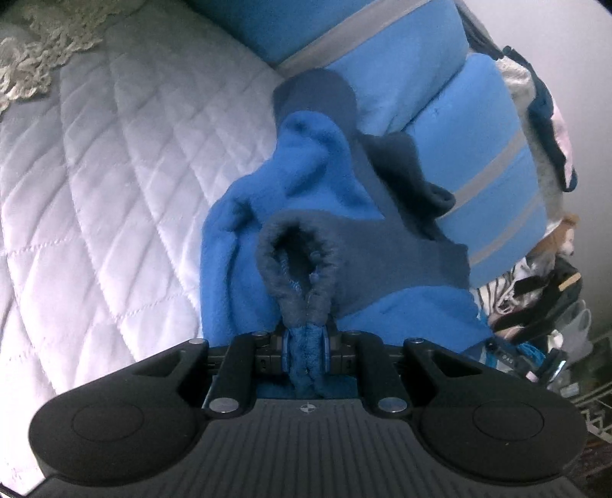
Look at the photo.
fleece visible: Yes
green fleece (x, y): No green fleece visible
additional distance the surface at x=173, y=188 beyond the surface at x=366, y=451: 11.4 cm
